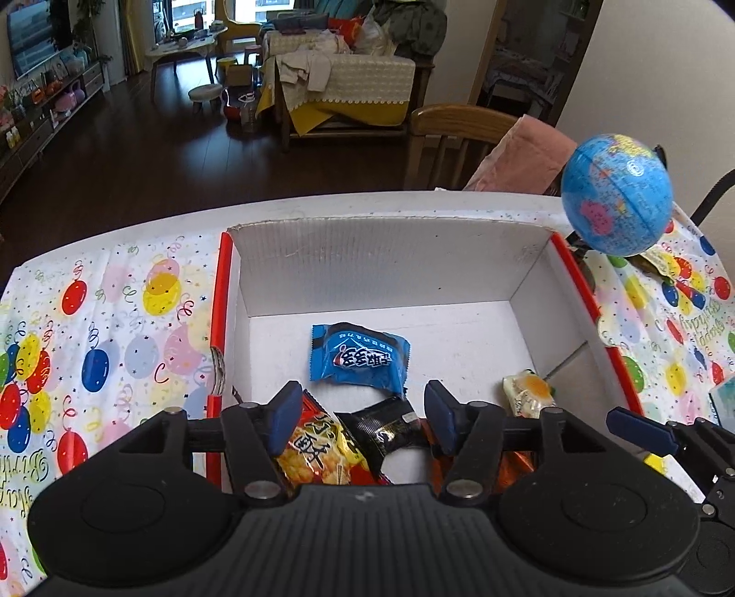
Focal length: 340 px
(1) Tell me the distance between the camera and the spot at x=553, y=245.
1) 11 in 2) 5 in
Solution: 1) 11 in
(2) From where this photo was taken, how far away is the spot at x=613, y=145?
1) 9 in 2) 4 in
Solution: 1) 9 in
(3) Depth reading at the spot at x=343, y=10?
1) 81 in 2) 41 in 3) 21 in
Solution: 1) 81 in
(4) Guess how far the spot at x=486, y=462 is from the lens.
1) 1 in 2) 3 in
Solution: 2) 3 in
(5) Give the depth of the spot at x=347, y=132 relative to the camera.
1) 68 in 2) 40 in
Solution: 1) 68 in
